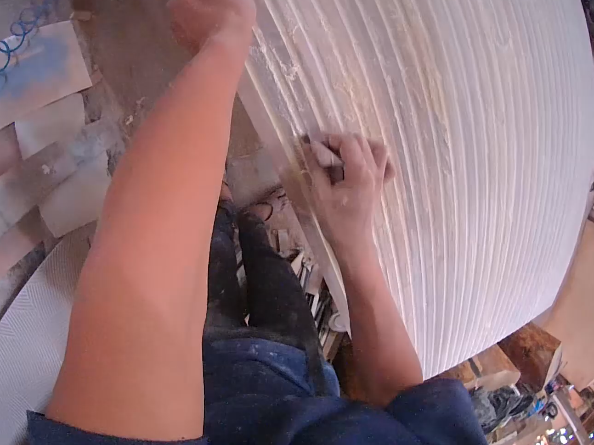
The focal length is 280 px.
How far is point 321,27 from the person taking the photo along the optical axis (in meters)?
0.254

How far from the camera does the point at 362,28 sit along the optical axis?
10.14 inches

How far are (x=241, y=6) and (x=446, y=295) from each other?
57.4 centimetres

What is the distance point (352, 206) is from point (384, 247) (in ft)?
0.529

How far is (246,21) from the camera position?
0.213 m

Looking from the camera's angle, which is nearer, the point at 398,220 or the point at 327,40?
the point at 327,40

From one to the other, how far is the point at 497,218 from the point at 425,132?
23.7cm

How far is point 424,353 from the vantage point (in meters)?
0.613

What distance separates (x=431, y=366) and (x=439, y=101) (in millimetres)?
702

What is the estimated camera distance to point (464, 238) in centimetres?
42.8

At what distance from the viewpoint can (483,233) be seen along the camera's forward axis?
42.8 cm

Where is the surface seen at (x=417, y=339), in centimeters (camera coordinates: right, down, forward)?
(27.9, 26.4, 56.8)

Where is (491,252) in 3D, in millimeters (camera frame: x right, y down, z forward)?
(381, 51, 456)

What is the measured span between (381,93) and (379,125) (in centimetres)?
4.1

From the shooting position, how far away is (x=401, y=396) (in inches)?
10.86

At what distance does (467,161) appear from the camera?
0.355m

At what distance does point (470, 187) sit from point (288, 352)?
1.397 ft

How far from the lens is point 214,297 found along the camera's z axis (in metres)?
0.536

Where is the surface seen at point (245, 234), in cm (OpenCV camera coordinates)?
(-18.5, 4.2, 101.6)
